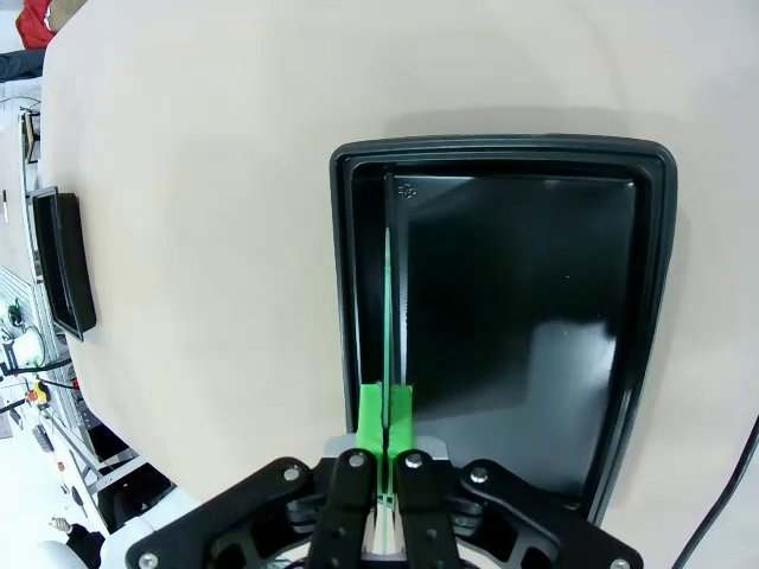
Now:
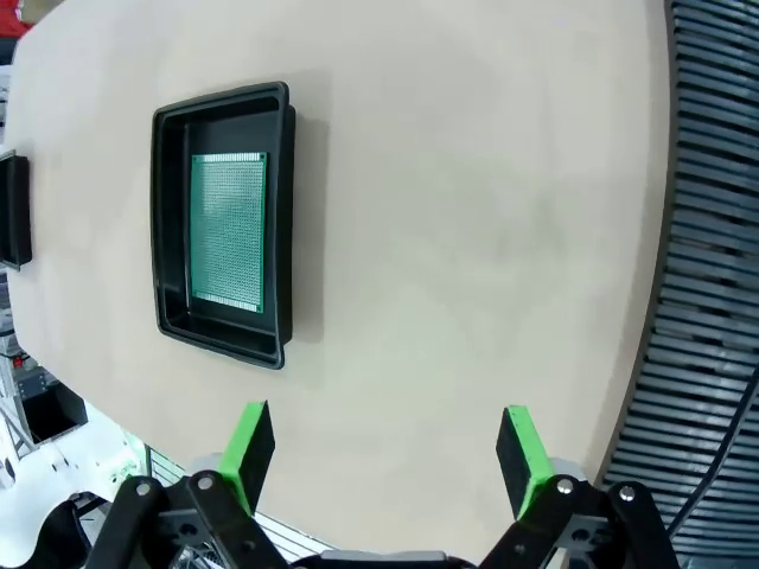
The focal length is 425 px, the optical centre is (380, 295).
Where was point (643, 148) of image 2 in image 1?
out of view
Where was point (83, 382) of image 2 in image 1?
[189, 478]
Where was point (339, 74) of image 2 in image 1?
[702, 130]
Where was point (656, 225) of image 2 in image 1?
out of view
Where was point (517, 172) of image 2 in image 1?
out of view
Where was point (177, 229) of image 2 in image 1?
[382, 350]
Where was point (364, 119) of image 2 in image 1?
[743, 214]
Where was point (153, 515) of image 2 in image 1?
on the gripper
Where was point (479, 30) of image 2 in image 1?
out of view
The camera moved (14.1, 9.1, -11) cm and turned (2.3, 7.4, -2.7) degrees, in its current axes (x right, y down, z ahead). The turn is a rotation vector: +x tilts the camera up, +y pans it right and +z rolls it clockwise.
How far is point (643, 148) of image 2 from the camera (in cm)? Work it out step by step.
Same point in image 1: out of view, so can't triangulate
Depth by eye ≈ 19.2 cm
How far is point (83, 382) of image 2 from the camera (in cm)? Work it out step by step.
Same point in image 1: (189, 478)
Lens distortion: too large to triangulate
Depth by eye ≈ 49.1 cm
